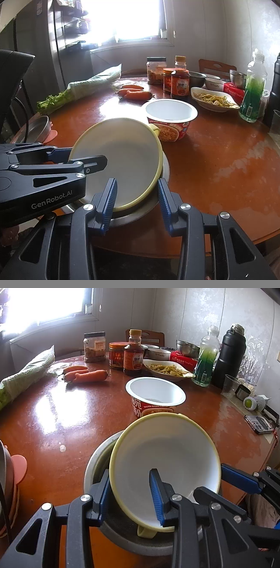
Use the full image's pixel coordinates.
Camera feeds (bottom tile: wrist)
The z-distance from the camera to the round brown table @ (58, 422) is 0.220 m.
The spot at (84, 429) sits 0.213 m from the camera.
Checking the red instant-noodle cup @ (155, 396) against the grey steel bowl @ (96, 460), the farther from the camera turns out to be the red instant-noodle cup.
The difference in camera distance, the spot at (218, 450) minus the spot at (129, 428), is 0.097 m.
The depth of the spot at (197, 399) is 0.338 m.
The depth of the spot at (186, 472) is 0.140 m.
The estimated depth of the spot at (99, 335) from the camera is 0.434 m.
